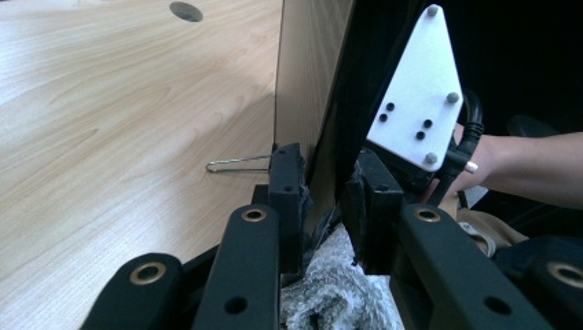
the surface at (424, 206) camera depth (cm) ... 7.6
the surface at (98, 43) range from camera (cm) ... 34.2
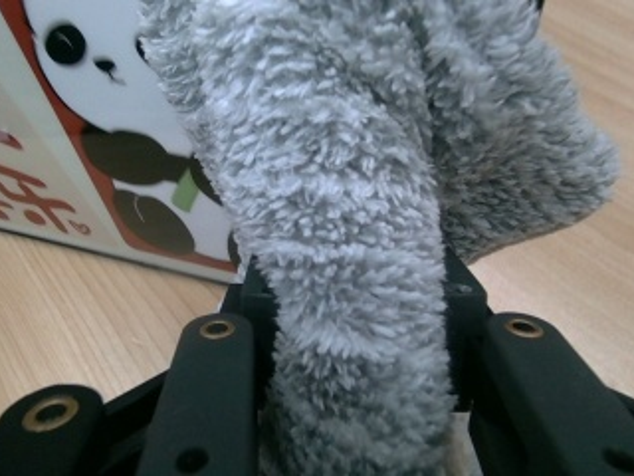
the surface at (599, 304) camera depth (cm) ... 18.3
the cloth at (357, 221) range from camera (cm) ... 7.2
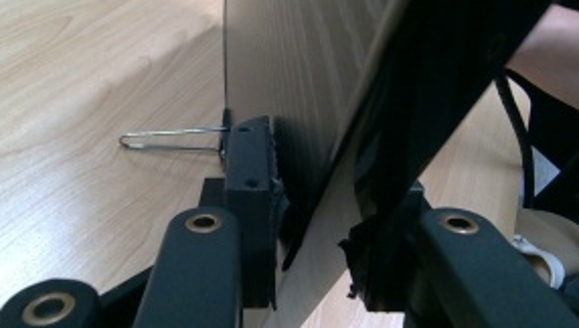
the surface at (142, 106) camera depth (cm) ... 30.8
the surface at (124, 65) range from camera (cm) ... 31.9
